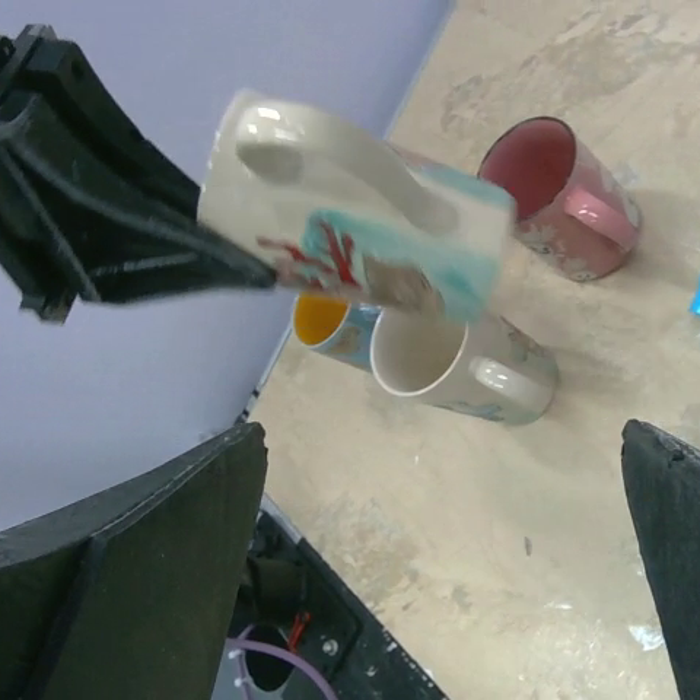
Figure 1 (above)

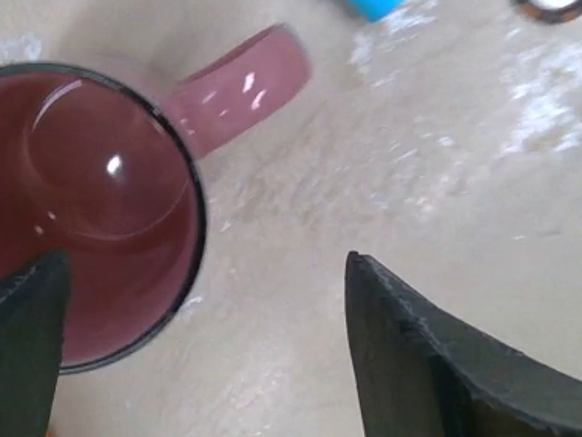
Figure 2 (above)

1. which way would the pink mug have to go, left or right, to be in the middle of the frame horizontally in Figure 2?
Right.
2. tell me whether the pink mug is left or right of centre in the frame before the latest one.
Right.
